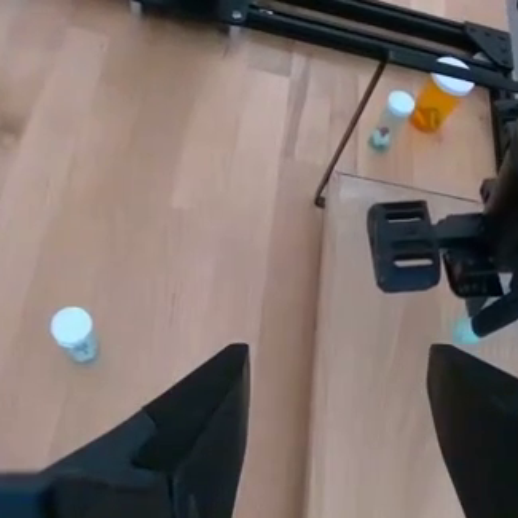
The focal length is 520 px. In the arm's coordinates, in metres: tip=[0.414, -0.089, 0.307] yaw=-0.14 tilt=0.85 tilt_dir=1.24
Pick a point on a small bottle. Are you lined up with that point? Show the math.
Small bottle: pixel (399, 110)
Where the gripper would land if lowered vertically: (209, 491)
Offset right in the image ≈ 0.152 m
Offset up in the image ≈ 0.339 m
Image right, in the arm's axes = (cos(yaw), sin(yaw)) = (cos(-0.14), sin(-0.14)) = (0.990, -0.140)
Image up, in the arm's axes = (-sin(yaw), cos(yaw)) = (0.140, 0.990)
Move = offset right × image right + offset up × image up = 0.152 × (0.990, -0.140) + 0.339 × (0.140, 0.990) = (0.198, 0.314) m
New position = tip + move = (0.414, -0.089) + (0.198, 0.314) = (0.612, 0.225) m
Distance to move = √(0.198² + 0.314²) = 0.371 m
Lined up (within 0.02 m)? 0.371 ≥ 0.02, so no
